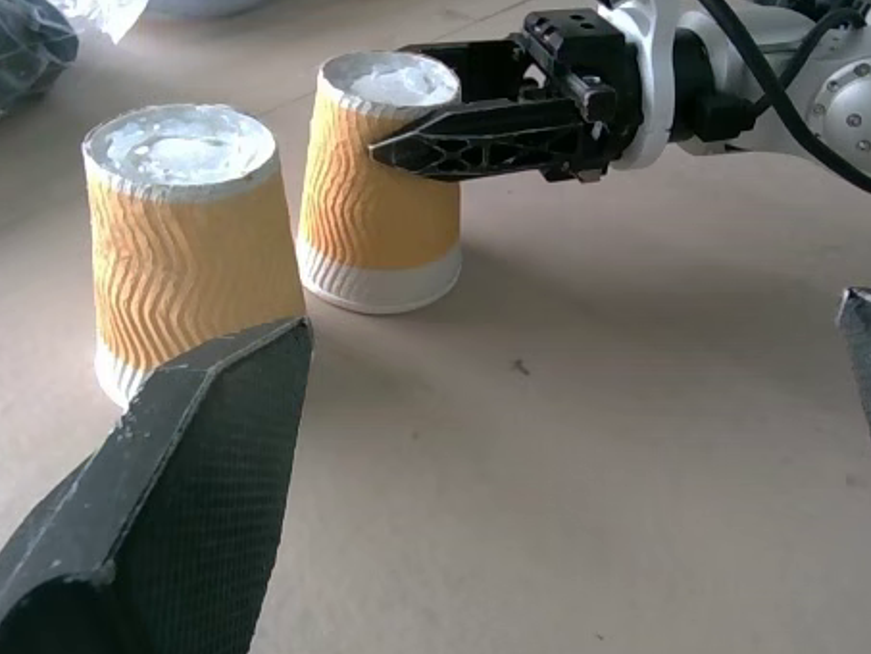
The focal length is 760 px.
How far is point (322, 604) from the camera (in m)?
0.204
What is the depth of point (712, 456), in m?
0.268
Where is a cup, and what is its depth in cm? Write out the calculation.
Pixel: (193, 258)
Endpoints: (93, 264), (288, 230)
Apparent span = sqrt((288 - 93)**2 + (264 - 230)**2) = 198 px
Actual span ~ 5.9 cm
Depth = focal length * actual span / apparent span = 760 * 5.9 / 198 = 22.6 cm
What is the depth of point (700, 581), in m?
0.227
